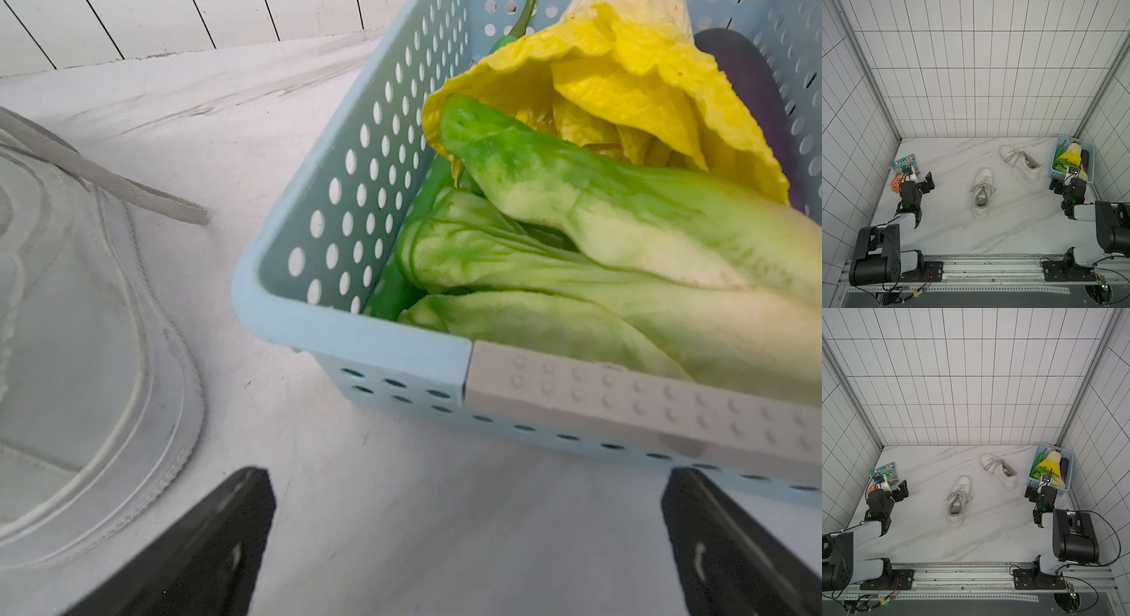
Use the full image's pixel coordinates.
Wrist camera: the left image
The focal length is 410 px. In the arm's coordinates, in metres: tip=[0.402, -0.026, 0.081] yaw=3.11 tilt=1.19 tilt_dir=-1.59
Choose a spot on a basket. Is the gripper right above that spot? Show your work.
Basket: at (342, 192)
Going straight down, the gripper lands at: (471, 539)
Error right in the image ≈ -0.047 m
Error up in the image ≈ 0.088 m
Image right, in the arm's axes = (cos(yaw), sin(yaw)) = (cos(3.11), sin(3.11)) = (-1.000, 0.032)
Image up, in the arm's axes = (-sin(yaw), cos(yaw)) = (-0.032, -1.000)
Move = error right × image right + error up × image up = -0.047 × (-1.000, 0.032) + 0.088 × (-0.032, -1.000) = (0.044, -0.090) m
Goal = tip + move = (0.402, -0.026) + (0.044, -0.090) = (0.446, -0.116) m
Length of the move = √(0.044² + (-0.090)²) = 0.100 m
Lined up (within 0.02 m)? 0.100 ≥ 0.02, so no
